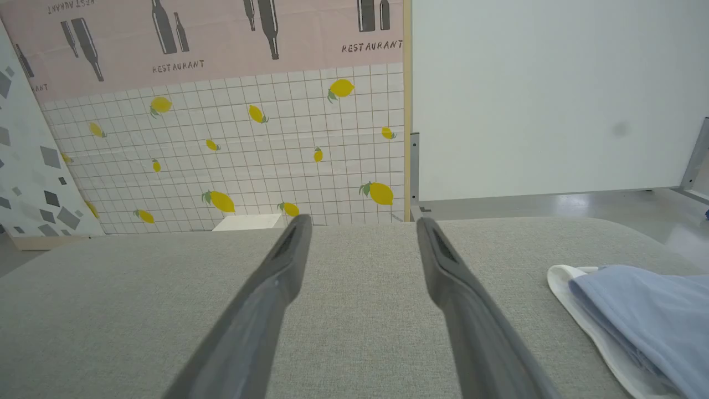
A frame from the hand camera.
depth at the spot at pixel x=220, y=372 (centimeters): 5.6
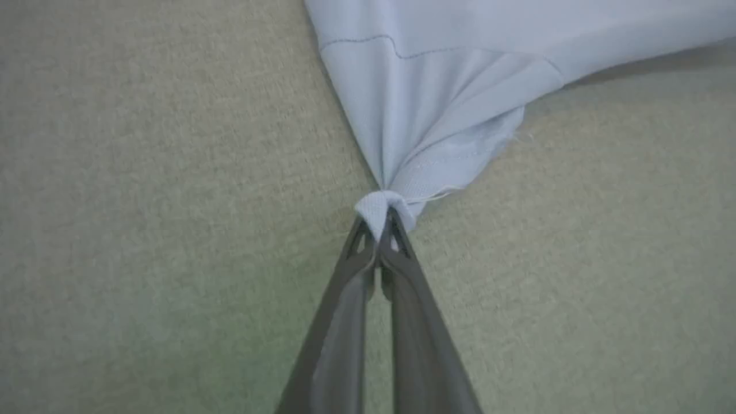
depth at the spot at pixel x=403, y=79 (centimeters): 13.8
